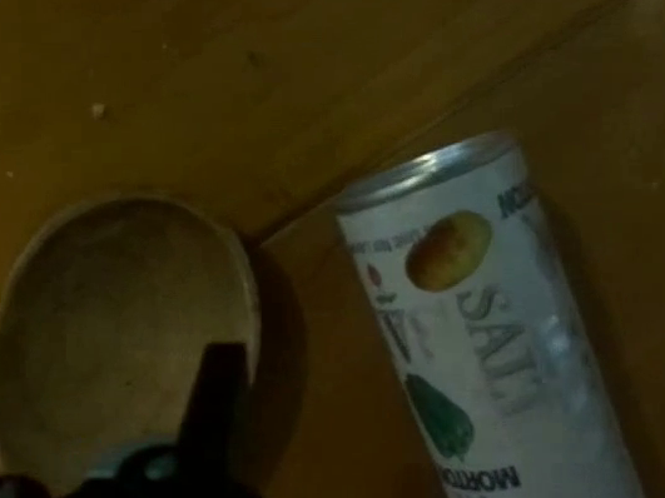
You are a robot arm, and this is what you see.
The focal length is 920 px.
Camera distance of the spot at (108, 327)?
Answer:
The camera is 19.1 cm from the spot at (108, 327).
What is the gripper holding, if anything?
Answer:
Nothing that can be seen
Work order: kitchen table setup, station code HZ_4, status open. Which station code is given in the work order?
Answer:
The station code is HZ_4.
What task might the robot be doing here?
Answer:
Possibly reaching for something on the table
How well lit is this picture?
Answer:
It is dim, with dark shadows and a slightly soft, grainy look.
